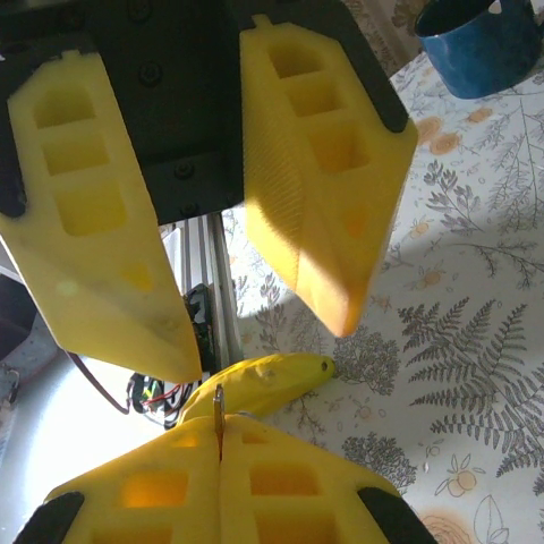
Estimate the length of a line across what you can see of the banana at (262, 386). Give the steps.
True size ≈ 12.4 cm
Endpoints: (185, 402), (332, 372)
Apparent size = √((332 - 185)² + (402 - 372)²) = 150 px
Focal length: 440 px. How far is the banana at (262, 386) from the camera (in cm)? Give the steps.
Distance = focal length · true size / apparent size = 440 · 12.4 / 150 = 36.4 cm
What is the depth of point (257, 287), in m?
0.51
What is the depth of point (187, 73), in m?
0.12
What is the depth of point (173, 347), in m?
0.07
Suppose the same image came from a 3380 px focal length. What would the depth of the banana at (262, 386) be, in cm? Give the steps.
Distance = focal length · true size / apparent size = 3380 · 12.4 / 150 = 279.4 cm
